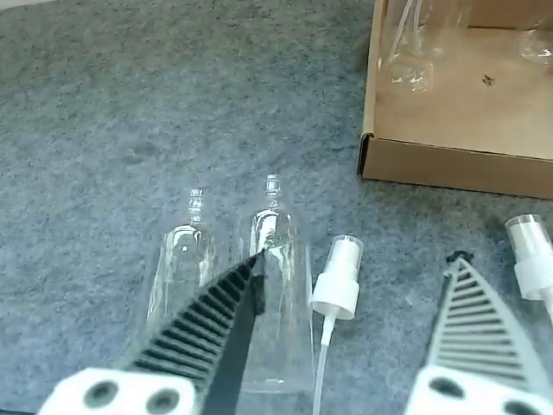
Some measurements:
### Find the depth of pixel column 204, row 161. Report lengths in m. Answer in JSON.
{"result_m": 0.263}

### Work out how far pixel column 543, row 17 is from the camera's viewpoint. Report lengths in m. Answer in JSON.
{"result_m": 0.278}

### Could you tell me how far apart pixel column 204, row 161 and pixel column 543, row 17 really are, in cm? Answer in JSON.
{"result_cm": 26.3}

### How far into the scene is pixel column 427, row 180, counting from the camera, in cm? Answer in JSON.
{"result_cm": 23.1}

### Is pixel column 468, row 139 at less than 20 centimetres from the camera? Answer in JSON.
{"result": false}

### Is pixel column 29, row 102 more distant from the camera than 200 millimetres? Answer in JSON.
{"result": true}

